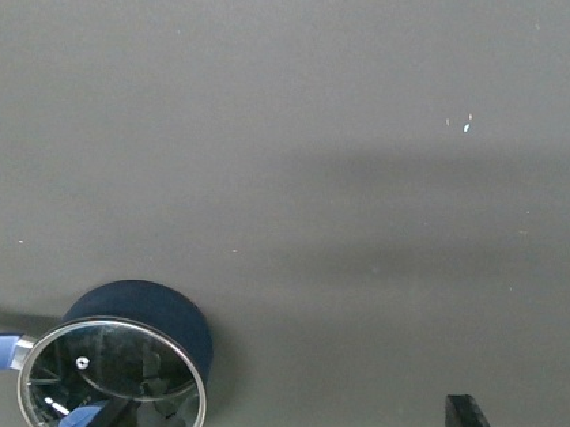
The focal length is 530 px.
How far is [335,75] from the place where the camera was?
473mm

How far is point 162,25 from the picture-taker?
0.47 meters

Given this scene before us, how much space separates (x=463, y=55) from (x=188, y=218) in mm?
298

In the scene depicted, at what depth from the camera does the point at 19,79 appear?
486 millimetres

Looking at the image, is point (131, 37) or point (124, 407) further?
point (131, 37)

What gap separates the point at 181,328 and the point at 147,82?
9.03 inches

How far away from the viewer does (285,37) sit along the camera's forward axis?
464 mm

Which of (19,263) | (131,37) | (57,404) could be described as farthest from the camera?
(19,263)

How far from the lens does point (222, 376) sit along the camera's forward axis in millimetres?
585

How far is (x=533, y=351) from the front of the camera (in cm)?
56.1

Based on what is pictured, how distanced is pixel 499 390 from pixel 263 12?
475 mm

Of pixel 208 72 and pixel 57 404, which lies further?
pixel 57 404

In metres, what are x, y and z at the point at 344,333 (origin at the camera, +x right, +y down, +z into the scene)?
(0.065, 0.130, 0.561)

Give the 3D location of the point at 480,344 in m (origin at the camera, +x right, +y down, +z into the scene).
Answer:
(0.216, 0.145, 0.560)

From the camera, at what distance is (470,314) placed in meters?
0.55

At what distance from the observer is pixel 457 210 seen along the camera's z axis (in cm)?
51.0

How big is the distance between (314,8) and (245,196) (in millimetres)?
181

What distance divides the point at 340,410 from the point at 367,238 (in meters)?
0.21

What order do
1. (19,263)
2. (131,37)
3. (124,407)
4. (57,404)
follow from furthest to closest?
(19,263)
(57,404)
(131,37)
(124,407)

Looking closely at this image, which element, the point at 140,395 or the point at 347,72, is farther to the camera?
the point at 140,395

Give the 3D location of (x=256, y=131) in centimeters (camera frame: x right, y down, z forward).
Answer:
(-2.5, -7.5, 49.3)

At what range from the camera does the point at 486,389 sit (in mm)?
580

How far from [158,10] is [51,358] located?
1.066ft
